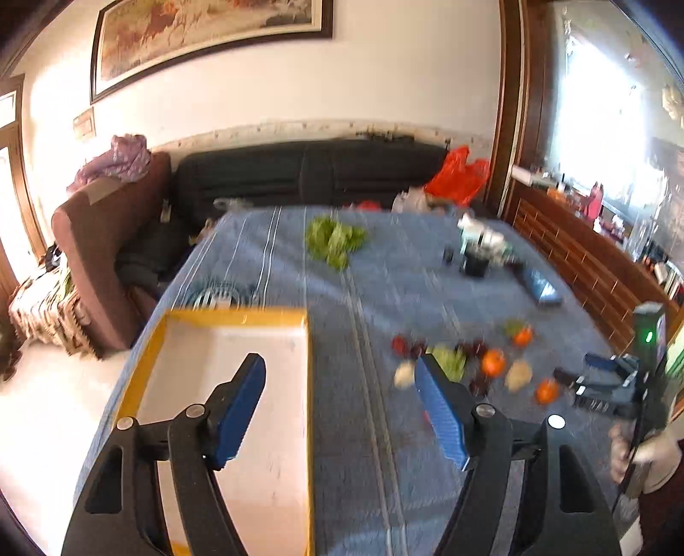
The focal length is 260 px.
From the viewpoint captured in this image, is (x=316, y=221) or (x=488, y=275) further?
(x=316, y=221)

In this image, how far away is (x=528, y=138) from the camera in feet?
3.46

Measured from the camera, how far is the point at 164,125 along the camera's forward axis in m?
1.28

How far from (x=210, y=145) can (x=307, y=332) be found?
171.8 cm

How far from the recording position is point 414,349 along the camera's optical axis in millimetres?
342

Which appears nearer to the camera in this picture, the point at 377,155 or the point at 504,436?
the point at 504,436

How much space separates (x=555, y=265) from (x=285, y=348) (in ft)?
4.08

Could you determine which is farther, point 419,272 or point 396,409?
point 419,272

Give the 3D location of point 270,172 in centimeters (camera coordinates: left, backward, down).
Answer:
(40.8, -139.2, -67.1)

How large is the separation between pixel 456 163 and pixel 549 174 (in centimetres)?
62.2

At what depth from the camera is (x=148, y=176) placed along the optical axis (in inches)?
45.06

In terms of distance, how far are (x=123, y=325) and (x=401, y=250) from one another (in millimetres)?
1489

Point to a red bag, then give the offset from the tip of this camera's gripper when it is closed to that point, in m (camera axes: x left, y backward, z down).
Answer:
(460, 177), offset (-0.586, -0.985, -0.575)

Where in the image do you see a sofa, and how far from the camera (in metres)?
(308, 175), 1.409 metres

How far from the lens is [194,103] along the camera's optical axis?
1.24m

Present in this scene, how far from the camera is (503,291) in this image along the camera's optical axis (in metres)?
0.46

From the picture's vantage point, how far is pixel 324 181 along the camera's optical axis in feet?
4.69

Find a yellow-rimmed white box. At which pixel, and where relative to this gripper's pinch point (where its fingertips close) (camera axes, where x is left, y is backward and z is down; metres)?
[240,324], offset (0.149, -0.238, 0.020)

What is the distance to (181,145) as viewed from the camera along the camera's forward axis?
1389 mm

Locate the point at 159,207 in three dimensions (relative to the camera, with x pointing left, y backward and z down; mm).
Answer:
(1135, -1302, -503)
